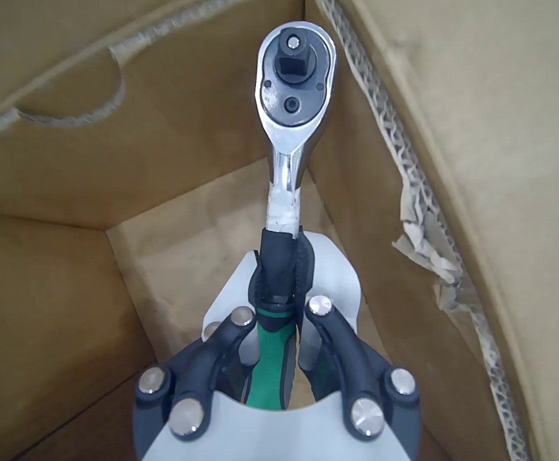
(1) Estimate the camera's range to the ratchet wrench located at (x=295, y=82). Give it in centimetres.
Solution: The distance from the camera to the ratchet wrench located at (x=295, y=82) is 9.3 cm.
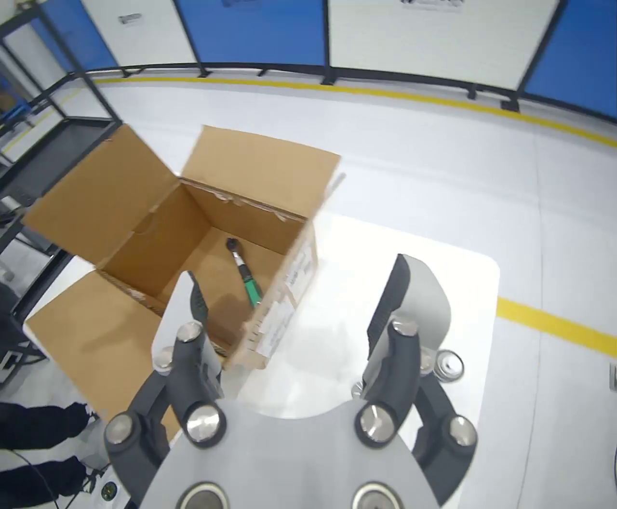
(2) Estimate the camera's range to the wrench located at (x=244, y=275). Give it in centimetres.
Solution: The distance from the camera to the wrench located at (x=244, y=275) is 48.9 cm.
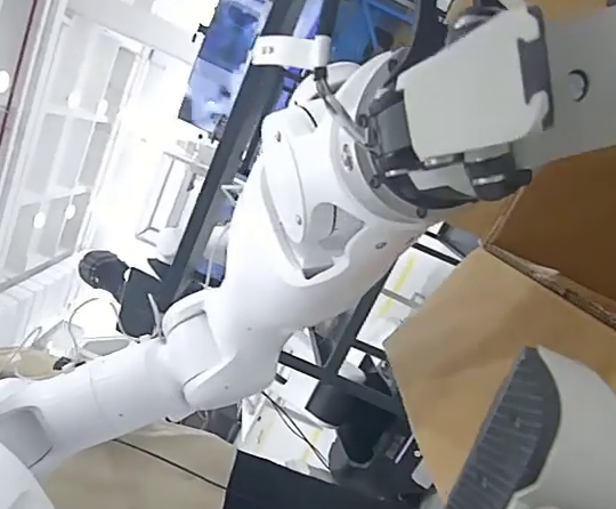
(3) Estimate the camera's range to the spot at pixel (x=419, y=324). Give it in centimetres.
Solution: The distance from the camera to the spot at pixel (x=419, y=324) is 46.4 cm.
